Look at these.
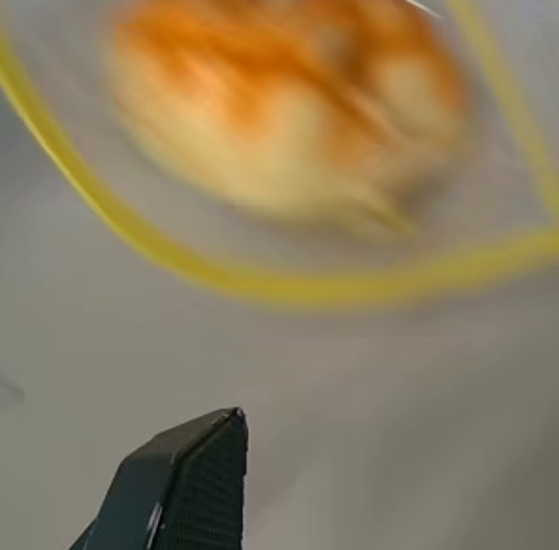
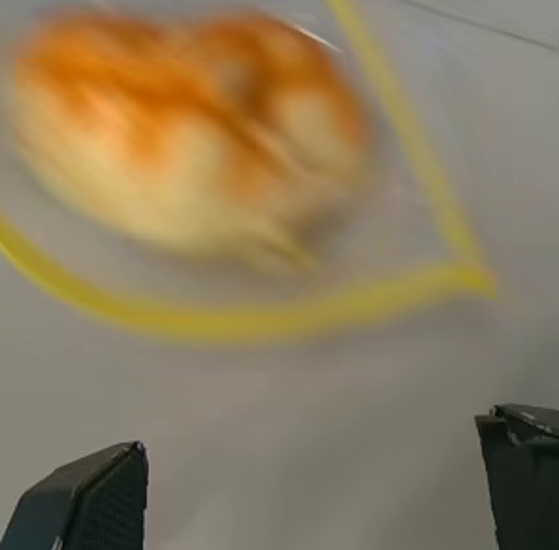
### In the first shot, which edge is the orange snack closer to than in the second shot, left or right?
Right

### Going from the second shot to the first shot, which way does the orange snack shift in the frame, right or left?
Right

